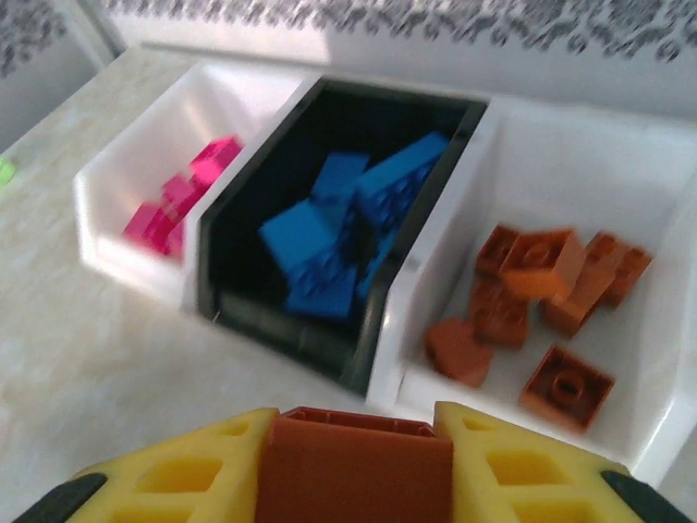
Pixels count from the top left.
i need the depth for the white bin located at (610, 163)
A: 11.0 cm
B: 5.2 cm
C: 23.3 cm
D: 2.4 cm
C
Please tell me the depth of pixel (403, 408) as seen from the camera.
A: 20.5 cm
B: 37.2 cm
A
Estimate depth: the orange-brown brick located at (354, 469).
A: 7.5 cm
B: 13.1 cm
A
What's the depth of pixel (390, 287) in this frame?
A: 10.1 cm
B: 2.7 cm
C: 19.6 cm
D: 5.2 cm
C
